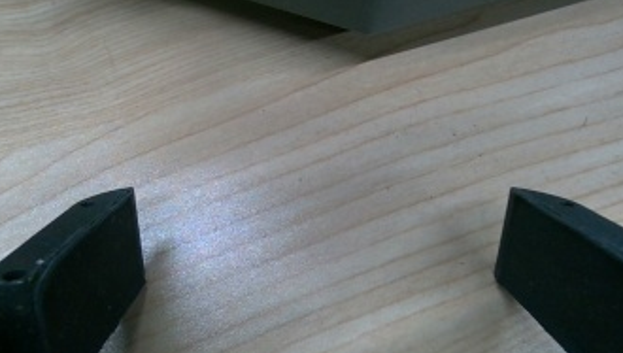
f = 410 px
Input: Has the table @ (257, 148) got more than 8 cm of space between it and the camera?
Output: Yes.
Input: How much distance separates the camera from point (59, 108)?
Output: Approx. 15.7 cm.
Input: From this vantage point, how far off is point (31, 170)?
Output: Approx. 14.3 cm.
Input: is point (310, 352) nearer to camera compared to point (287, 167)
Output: Yes.
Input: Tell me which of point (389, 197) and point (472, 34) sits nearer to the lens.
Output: Point (389, 197).
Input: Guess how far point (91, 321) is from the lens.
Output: Approx. 7.5 cm.
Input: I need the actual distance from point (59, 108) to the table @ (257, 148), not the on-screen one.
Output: Approx. 8.2 cm.
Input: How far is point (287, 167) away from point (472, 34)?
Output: Approx. 11.1 cm.
